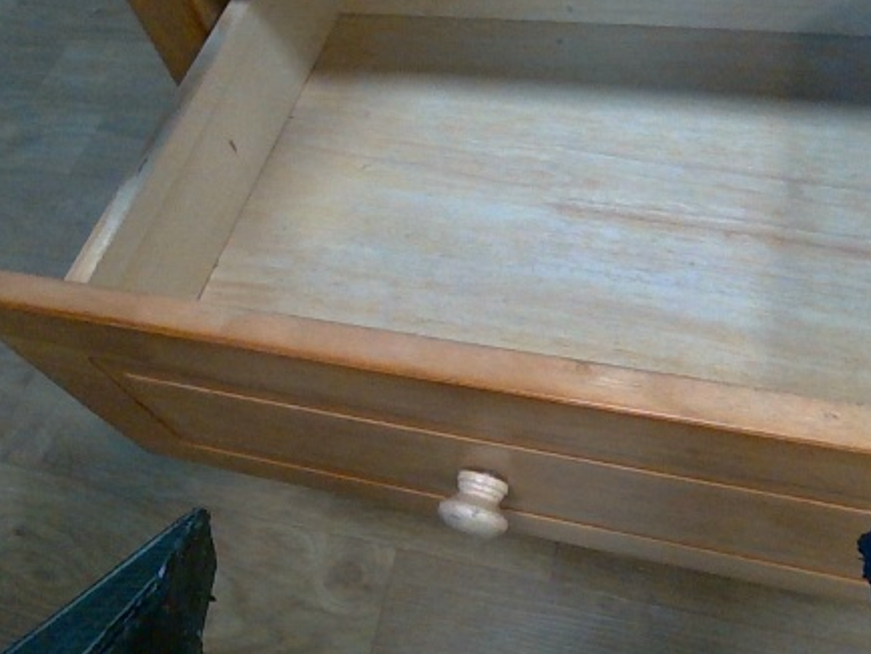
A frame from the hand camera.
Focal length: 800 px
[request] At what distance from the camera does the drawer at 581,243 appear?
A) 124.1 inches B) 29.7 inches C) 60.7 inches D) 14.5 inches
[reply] D
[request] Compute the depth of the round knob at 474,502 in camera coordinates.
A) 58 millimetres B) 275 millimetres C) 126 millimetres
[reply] B
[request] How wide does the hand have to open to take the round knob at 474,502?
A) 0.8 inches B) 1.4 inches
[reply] A
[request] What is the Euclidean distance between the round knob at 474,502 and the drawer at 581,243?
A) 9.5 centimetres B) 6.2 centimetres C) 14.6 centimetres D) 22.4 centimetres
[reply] C
